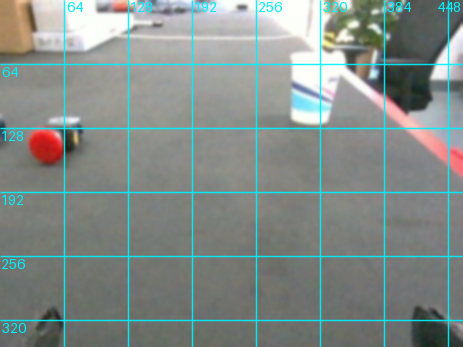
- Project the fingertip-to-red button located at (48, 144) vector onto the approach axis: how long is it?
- Roughly 39.1 cm.
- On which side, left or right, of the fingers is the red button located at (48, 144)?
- Hmm, left.
